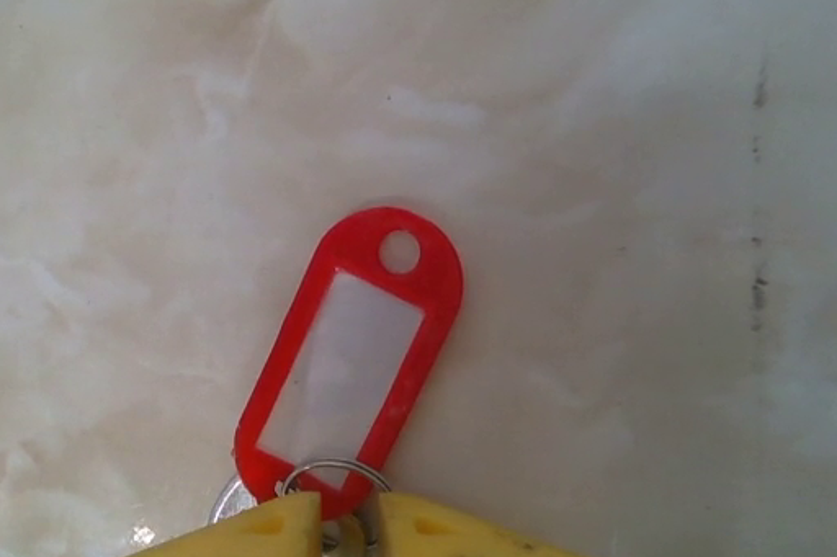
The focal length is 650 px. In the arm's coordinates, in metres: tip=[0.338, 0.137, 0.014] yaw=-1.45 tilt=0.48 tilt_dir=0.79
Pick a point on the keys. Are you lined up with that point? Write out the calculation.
Keys: at (350, 356)
Spot straight below the gripper: (356, 515)
Error right in the image ≈ -0.001 m
Error up in the image ≈ 0.024 m
Image right, in the arm's axes = (cos(yaw), sin(yaw)) = (cos(-1.45), sin(-1.45)) = (0.121, -0.993)
Image up, in the arm's axes = (-sin(yaw), cos(yaw)) = (0.993, 0.121)
Move = error right × image right + error up × image up = -0.001 × (0.121, -0.993) + 0.024 × (0.993, 0.121) = (0.024, 0.004) m
Target = tip + move = (0.338, 0.137) + (0.024, 0.004) = (0.362, 0.141) m
Length of the move = √(0.024² + 0.004²) = 0.024 m
Lined up (within 0.02 m)? 0.024 ≥ 0.02, so no
